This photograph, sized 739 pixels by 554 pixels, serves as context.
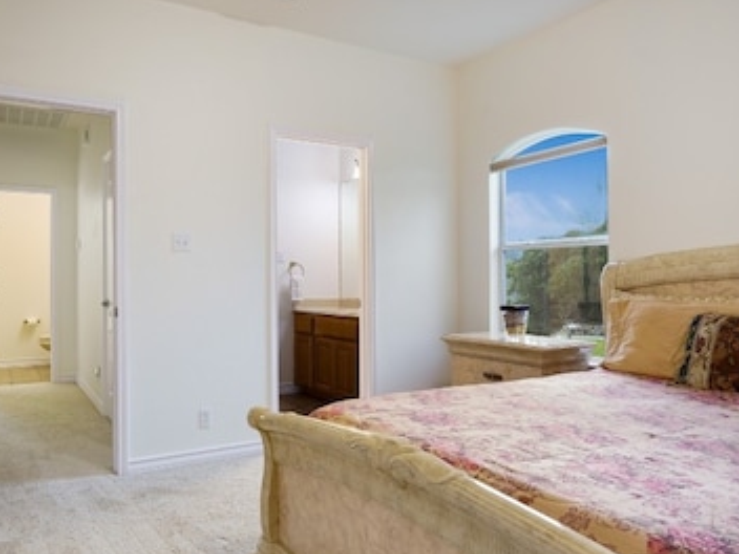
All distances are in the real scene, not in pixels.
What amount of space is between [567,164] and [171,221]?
105 inches

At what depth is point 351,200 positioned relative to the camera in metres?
5.83

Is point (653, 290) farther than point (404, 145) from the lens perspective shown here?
No

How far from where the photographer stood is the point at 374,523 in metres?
1.78

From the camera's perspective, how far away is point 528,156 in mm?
4342

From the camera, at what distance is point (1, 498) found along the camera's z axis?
2.80m

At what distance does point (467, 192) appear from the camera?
472 centimetres

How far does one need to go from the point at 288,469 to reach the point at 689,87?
114 inches

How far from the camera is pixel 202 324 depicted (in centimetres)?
356

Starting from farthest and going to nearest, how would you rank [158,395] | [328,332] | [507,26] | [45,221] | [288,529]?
[45,221], [328,332], [507,26], [158,395], [288,529]

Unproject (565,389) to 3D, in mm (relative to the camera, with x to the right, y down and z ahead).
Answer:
(770, 450, 2518)

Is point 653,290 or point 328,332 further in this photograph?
point 328,332

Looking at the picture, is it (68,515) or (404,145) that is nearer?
(68,515)

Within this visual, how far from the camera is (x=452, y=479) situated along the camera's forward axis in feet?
4.76

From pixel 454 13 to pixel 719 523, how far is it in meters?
3.35

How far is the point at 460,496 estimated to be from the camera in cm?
141

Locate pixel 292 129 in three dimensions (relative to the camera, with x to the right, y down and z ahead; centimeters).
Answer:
(-54, -101, 393)

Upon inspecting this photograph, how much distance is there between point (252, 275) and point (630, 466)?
2.66 meters

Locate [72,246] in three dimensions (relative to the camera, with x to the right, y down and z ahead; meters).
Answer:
(-3.31, -0.34, 6.12)

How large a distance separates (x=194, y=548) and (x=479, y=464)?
148 centimetres

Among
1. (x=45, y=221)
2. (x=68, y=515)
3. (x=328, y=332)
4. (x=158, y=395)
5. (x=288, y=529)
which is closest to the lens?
(x=288, y=529)

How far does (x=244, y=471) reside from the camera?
3.38m

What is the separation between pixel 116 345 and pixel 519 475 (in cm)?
254
